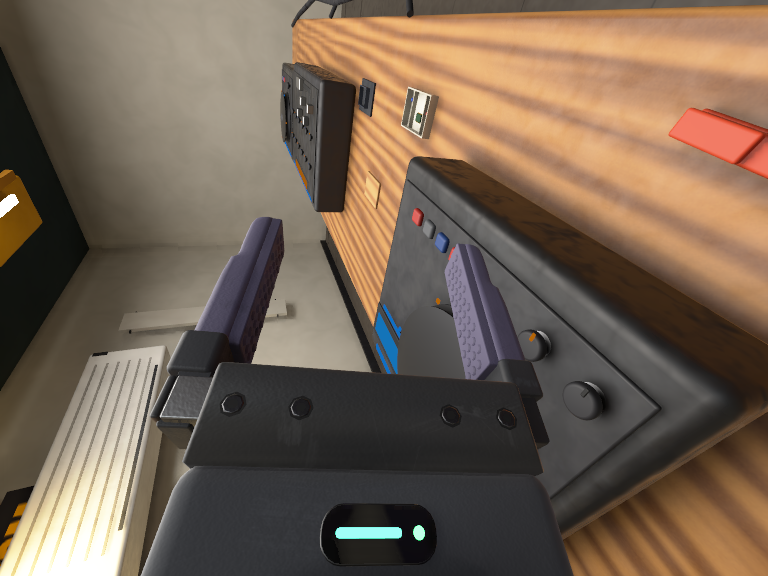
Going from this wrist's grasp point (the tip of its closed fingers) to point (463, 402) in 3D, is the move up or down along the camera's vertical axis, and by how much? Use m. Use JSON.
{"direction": "down", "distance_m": 0.042}

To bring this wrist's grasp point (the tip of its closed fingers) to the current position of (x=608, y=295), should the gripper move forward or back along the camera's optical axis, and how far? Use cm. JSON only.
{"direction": "forward", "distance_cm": 16.1}

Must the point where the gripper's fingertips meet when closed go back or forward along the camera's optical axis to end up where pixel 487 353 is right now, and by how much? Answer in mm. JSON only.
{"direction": "back", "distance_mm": 36}

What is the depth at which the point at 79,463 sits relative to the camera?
2.014 metres

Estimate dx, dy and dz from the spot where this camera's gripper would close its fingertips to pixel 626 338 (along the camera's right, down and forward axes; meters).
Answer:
(0.211, 0.060, 0.137)

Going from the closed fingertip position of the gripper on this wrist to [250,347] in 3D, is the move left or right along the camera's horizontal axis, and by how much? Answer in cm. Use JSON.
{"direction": "left", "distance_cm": 3.2}

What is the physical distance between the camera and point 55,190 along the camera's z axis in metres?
3.572

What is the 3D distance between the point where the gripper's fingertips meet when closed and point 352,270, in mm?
1320

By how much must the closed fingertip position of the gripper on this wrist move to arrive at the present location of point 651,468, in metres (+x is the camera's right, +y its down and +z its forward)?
(0.229, 0.168, 0.133)

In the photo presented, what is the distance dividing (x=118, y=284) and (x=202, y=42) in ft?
9.539

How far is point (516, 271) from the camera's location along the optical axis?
371mm

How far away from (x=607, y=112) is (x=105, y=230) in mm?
5476

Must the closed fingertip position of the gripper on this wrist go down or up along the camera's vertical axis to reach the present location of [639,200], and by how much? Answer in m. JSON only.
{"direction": "up", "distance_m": 0.084}

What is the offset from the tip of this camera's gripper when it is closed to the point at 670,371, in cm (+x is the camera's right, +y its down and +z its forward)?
(22.4, 8.1, 11.0)

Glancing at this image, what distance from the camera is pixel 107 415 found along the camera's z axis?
2.272 m

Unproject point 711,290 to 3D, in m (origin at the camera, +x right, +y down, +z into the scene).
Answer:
(0.324, 0.002, 0.310)

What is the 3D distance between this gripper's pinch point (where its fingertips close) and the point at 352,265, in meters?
1.315

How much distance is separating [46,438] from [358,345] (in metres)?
2.642

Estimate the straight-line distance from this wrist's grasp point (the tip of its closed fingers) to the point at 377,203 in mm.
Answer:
999

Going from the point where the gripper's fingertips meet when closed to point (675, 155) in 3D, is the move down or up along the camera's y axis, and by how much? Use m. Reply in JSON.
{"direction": "up", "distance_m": 0.121}
